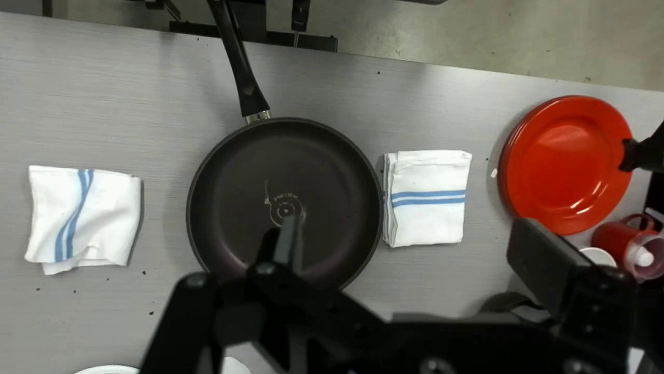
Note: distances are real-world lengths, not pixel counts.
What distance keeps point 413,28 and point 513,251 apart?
1.530m

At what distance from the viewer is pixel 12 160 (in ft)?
1.883

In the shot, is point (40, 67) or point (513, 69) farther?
point (513, 69)

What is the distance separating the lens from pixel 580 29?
5.310 ft

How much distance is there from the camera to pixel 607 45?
164.7 centimetres

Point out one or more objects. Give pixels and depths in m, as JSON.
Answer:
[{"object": "red jug", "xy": [622, 241], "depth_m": 0.659}]

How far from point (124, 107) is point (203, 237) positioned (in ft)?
0.769

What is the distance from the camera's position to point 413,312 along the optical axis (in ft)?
2.334

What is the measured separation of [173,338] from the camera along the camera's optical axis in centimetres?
8.6

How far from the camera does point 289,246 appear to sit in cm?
13.1

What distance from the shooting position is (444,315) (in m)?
0.724

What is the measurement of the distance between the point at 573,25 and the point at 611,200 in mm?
1269

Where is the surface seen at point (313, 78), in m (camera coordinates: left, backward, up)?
(0.033, -0.618, 0.178)

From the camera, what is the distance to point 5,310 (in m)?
0.610

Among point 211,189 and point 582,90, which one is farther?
point 582,90

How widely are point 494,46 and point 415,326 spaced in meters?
1.733

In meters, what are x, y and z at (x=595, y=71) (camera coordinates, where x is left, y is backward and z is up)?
(-1.141, -1.659, 0.509)

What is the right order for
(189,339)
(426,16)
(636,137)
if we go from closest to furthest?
1. (189,339)
2. (636,137)
3. (426,16)
